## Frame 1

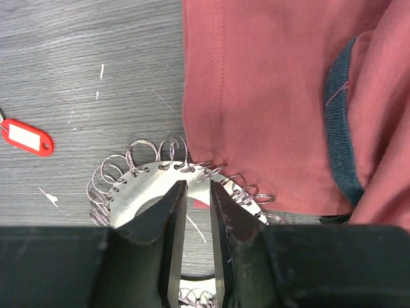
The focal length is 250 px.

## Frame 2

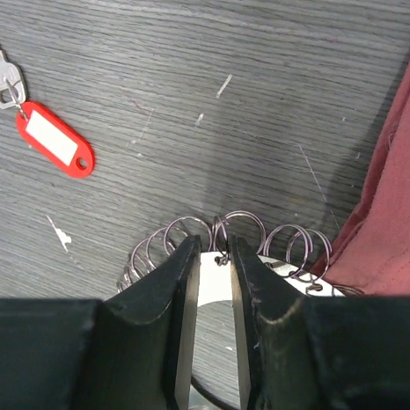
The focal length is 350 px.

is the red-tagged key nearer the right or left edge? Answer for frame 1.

left

